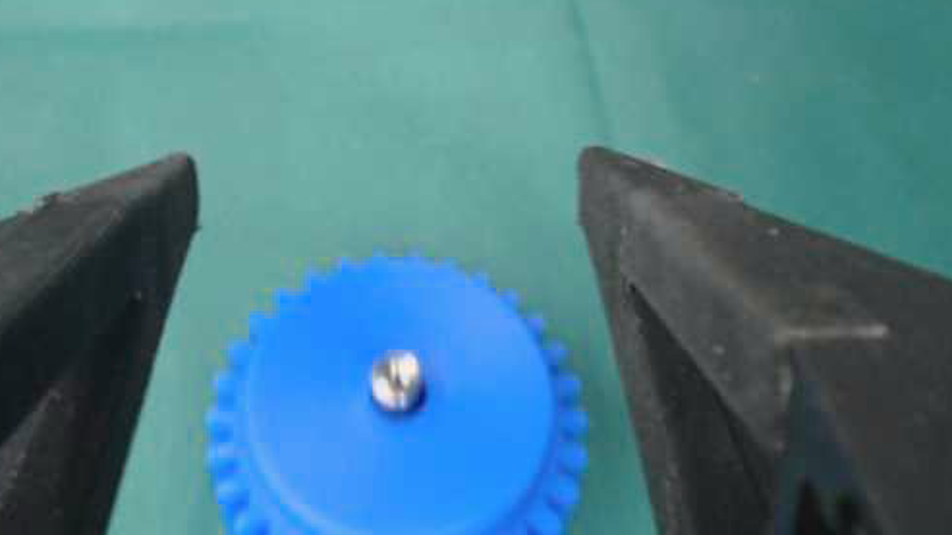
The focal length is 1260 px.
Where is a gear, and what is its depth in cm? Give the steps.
Location: (319, 454)
Endpoints: (215, 400), (578, 400)
Apparent size = 578 - 215 = 363 px
Real size ≈ 8.5 cm
Distance = focal length × real size / apparent size = 1260 × 8.5 / 363 = 29.5 cm
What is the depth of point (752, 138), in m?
0.381
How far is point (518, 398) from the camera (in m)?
0.280
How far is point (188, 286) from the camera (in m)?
0.351
